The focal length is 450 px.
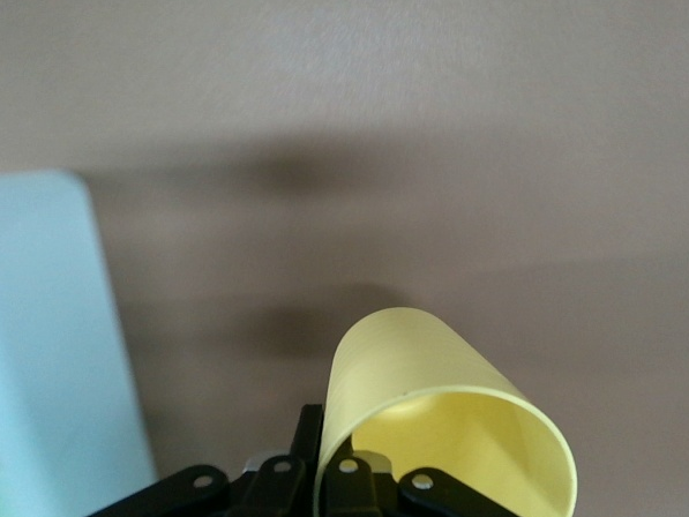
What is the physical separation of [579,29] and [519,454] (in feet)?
0.619

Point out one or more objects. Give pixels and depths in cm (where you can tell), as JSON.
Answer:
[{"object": "clear bin", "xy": [39, 350]}, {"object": "cup", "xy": [443, 407], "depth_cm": 19.9}]

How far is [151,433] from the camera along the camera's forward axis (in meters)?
0.263

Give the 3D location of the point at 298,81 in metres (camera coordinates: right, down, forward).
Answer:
(-0.021, -0.082, 0.207)

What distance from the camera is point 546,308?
25.0 centimetres

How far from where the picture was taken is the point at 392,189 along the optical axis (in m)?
0.224

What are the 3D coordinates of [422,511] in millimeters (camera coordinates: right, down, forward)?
(18, 58, 101)

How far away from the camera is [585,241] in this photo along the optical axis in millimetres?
238

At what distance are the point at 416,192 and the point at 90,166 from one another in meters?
0.158

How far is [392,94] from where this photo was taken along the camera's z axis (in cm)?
21.0

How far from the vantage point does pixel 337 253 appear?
23.3 centimetres

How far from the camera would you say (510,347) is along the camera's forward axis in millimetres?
256

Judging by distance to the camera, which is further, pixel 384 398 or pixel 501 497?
pixel 501 497

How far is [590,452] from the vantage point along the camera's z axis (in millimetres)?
285

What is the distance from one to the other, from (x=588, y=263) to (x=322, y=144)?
158 mm

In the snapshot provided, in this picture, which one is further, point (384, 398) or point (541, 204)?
point (541, 204)

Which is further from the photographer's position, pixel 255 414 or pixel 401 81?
pixel 255 414
